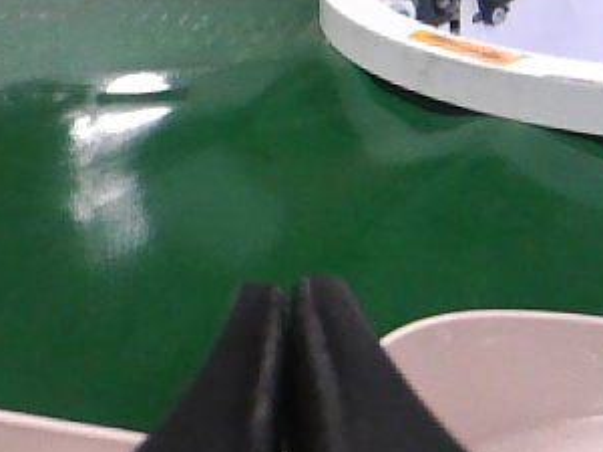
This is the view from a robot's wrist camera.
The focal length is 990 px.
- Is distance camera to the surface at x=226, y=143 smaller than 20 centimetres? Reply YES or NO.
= NO
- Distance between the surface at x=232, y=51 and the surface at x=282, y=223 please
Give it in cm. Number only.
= 28.6
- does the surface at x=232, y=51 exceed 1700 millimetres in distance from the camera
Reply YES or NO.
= NO
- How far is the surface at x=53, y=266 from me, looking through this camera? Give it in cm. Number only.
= 48.2
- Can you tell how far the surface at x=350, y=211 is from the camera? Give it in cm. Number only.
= 52.0
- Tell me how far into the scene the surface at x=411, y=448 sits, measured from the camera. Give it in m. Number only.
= 0.082
